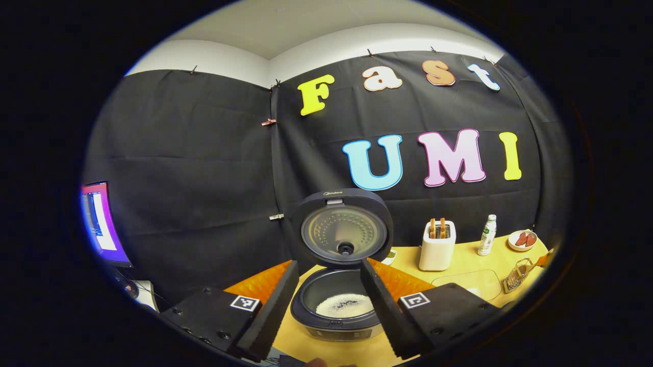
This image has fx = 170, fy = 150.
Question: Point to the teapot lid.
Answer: Can't see any teapot lid

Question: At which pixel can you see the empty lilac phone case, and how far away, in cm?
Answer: Not visible

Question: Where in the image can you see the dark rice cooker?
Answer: (341, 199)

